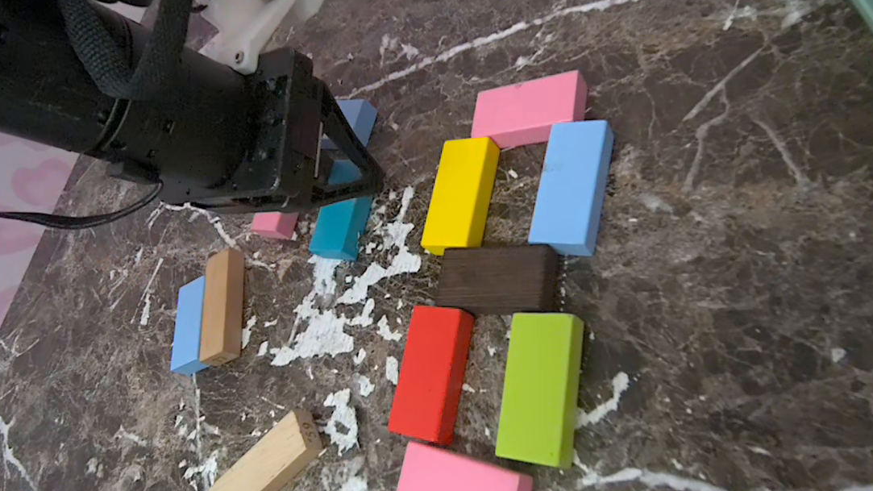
<question>Quick check: width of the light blue brick at pixel x=564, y=225?</question>
<answer>The real width of the light blue brick at pixel x=564, y=225 is roughly 0.031 m.</answer>
<question>how long the light blue brick at pixel x=564, y=225 is?</question>
<answer>In real life, the light blue brick at pixel x=564, y=225 is about 0.063 m long.</answer>
<question>What's the length of the vector from the light blue brick at pixel x=564, y=225 to the pink bottom bar at pixel x=280, y=228?</question>
<answer>The real-world distance between the light blue brick at pixel x=564, y=225 and the pink bottom bar at pixel x=280, y=228 is approximately 0.209 m.</answer>
